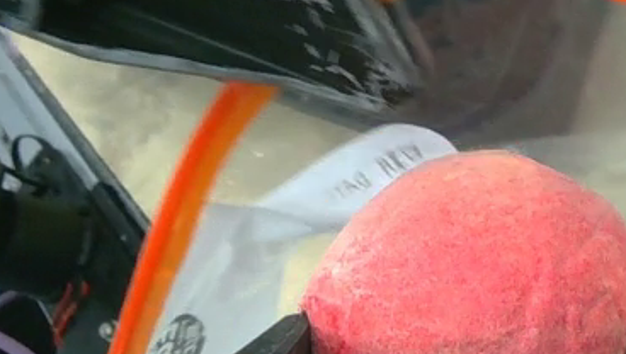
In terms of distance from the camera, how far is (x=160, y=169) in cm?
56.6

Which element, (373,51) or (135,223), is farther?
(135,223)

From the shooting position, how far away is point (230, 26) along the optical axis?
0.160m

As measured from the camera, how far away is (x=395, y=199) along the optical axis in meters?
0.147

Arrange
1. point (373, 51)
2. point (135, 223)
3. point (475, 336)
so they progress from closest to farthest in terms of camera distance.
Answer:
point (475, 336), point (373, 51), point (135, 223)

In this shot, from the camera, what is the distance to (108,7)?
15.7 cm

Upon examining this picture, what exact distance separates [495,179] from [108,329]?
433 mm

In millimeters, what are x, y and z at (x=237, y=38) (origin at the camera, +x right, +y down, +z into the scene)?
(-15, -29, 162)

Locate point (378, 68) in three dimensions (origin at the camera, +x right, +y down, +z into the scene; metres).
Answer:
(0.015, -0.024, 0.162)

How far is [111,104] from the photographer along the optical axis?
2.044ft

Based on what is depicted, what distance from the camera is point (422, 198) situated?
5.68 inches

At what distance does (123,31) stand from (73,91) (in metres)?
0.525

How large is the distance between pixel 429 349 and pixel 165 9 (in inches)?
3.40

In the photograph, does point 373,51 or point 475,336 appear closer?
point 475,336

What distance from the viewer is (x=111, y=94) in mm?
627

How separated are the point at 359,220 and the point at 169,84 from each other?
18.09 inches

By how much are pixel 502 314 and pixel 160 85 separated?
0.495 meters

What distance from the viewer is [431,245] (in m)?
0.136

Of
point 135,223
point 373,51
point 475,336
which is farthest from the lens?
point 135,223

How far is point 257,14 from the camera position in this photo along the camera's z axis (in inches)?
6.19

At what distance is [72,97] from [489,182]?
566mm

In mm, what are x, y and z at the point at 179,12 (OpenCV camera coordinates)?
(-26, -34, 159)
